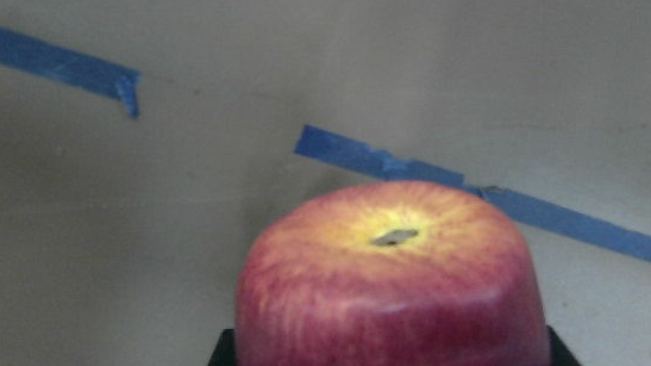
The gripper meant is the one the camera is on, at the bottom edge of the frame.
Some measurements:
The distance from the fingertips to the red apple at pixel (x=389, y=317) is 2.7 centimeters.
